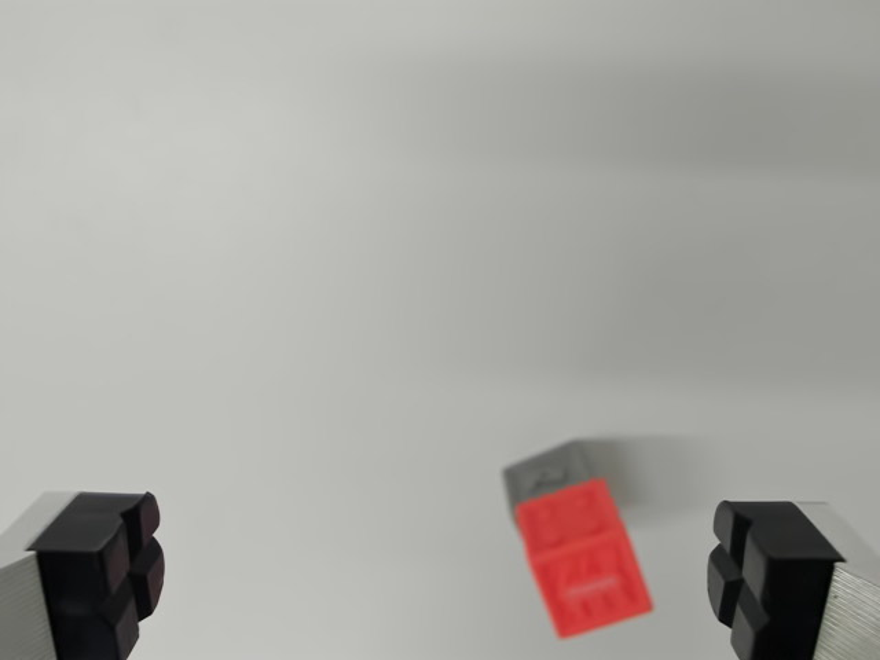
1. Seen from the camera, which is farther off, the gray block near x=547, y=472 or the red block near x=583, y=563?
gray block
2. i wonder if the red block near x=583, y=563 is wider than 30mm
yep
